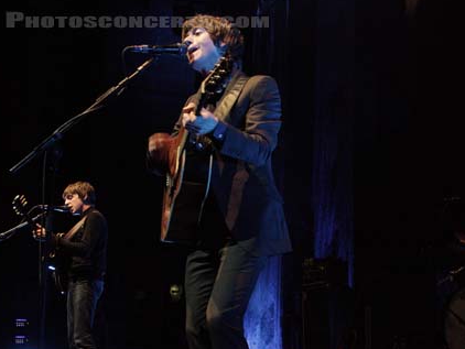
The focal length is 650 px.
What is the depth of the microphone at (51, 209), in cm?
475.8
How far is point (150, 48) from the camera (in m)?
3.473
